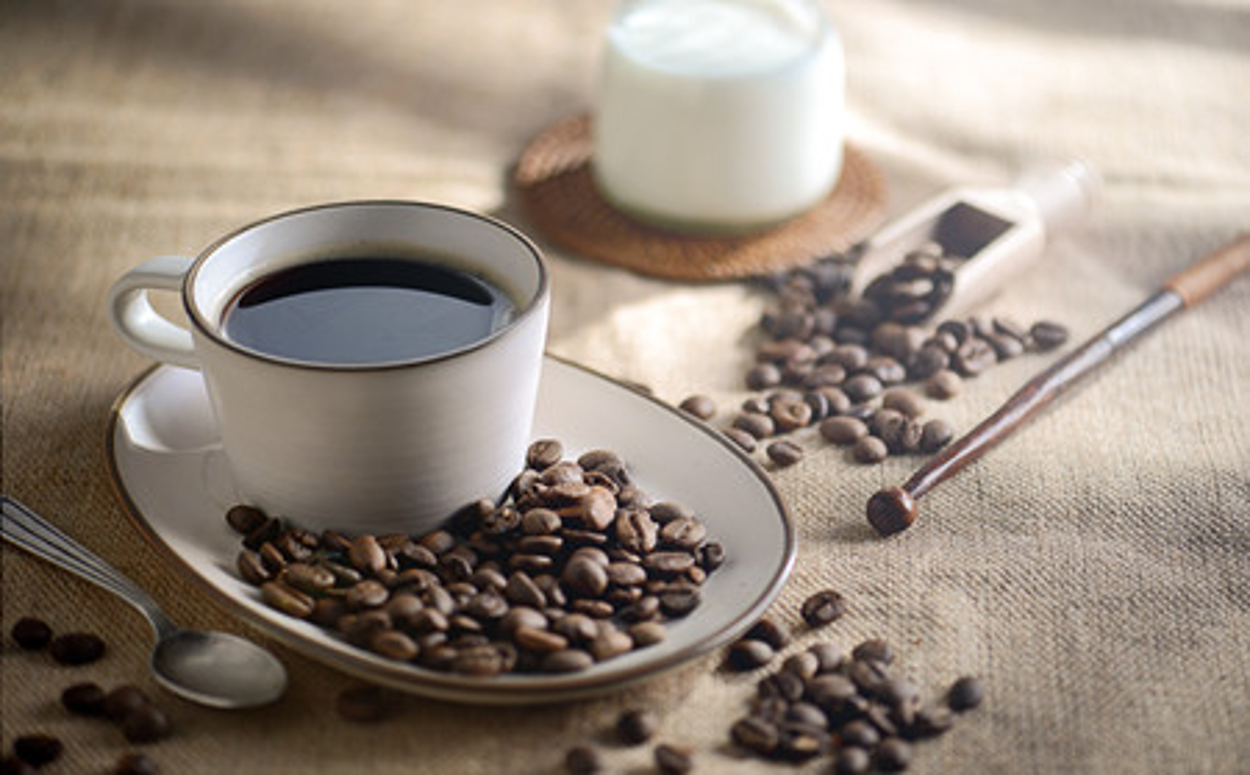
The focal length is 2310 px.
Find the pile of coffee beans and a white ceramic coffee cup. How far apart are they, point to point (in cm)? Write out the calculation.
Pile of coffee beans: pixel (498, 573), depth: about 54.1 cm
White ceramic coffee cup: pixel (354, 406), depth: about 52.9 cm
Difference in the image plane: about 5.1 cm
Depth difference = 54.1 - 52.9 = 1.2 cm
Distance = sqrt(difference in the image plane^2 + depth difference^2) = sqrt(5.1^2 + 1.2^2) = 5.2 cm
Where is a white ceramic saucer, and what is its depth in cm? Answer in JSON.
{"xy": [576, 418], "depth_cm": 60.4}
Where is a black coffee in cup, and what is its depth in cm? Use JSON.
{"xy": [365, 312], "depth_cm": 56.8}
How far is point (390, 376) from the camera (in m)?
0.526
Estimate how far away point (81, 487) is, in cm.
60.5
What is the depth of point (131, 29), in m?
0.844
